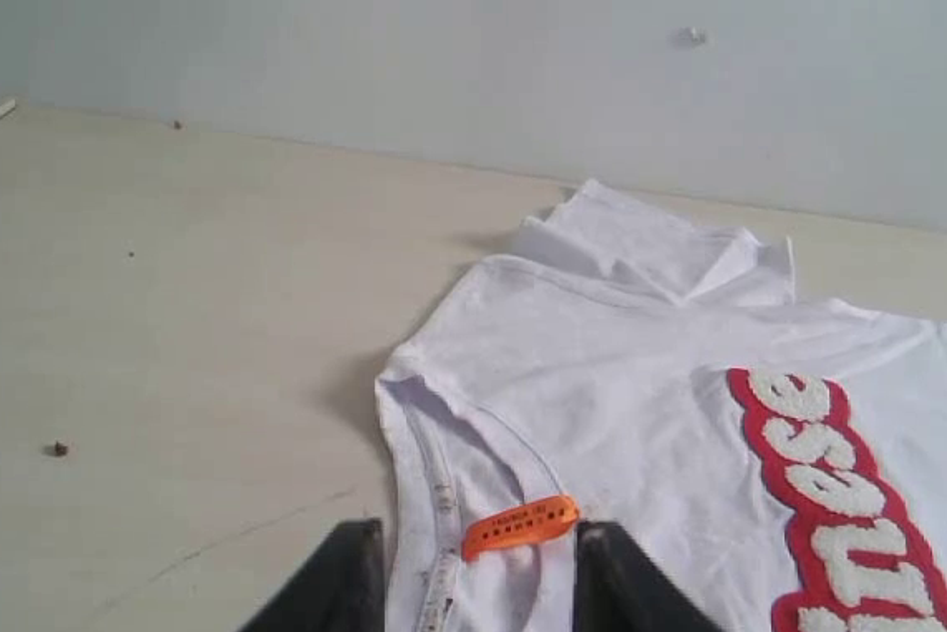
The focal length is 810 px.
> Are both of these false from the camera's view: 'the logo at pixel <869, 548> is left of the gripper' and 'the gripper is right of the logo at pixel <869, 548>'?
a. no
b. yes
b
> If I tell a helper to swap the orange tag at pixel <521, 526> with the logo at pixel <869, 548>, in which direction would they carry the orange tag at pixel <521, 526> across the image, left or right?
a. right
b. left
a
